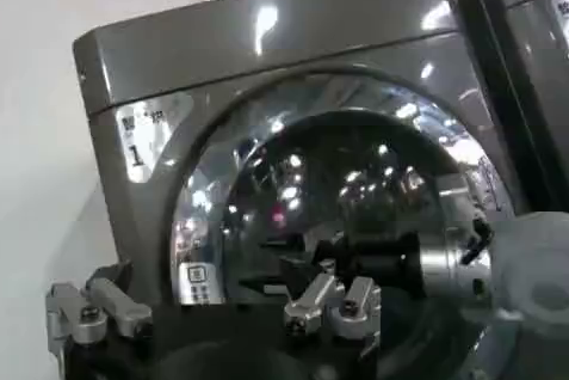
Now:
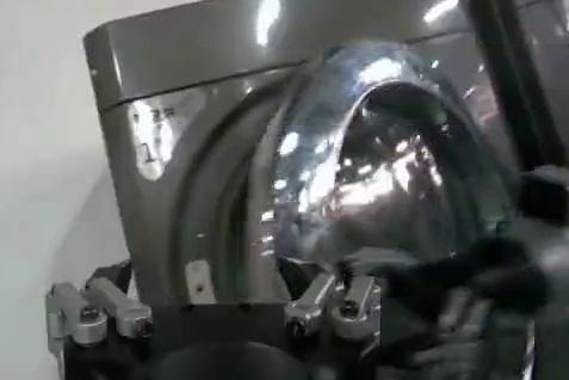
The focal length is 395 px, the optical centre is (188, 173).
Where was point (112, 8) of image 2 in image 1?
[109, 15]
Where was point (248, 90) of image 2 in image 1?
[238, 92]
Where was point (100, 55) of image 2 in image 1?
[89, 60]
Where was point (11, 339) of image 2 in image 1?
[9, 346]
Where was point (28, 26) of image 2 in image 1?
[25, 34]
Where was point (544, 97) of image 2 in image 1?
[536, 96]
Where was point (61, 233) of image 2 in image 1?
[59, 239]
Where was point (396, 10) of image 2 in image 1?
[385, 11]
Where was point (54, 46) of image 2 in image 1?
[51, 52]
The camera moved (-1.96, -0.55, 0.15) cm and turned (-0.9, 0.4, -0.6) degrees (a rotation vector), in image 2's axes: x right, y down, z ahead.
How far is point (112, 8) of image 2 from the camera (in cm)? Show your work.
Same point in image 1: (109, 15)
Lens distortion: small
Without the rotation = (109, 15) rotated by (0.9, -0.4, 0.6) degrees = (107, 7)
Parallax in x = 107 - 112 = -5 px, too small to triangulate
Estimated depth ~ 140.6 cm
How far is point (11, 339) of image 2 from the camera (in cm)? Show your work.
Same point in image 1: (9, 346)
Lens distortion: small
Without the rotation = (9, 346) rotated by (0.9, -0.4, 0.6) degrees = (5, 337)
Parallax in x = 5 - 11 = -6 px, too small to triangulate
Estimated depth ~ 123.0 cm
